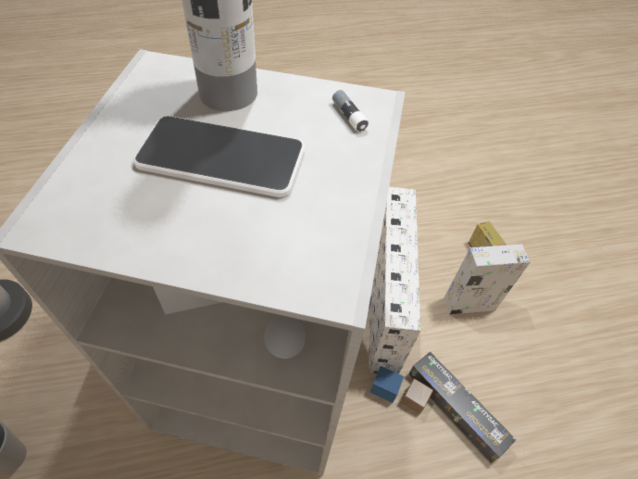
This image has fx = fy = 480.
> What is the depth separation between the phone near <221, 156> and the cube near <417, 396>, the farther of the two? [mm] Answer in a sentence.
The depth of the cube near <417, 396> exceeds that of the phone near <221, 156> by 388 millimeters.
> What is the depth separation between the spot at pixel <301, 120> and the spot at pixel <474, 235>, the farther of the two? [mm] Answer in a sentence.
The depth of the spot at pixel <474, 235> exceeds that of the spot at pixel <301, 120> by 552 millimeters.
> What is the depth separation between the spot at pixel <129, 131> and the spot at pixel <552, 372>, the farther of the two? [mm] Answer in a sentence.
The depth of the spot at pixel <552, 372> exceeds that of the spot at pixel <129, 131> by 438 millimeters.
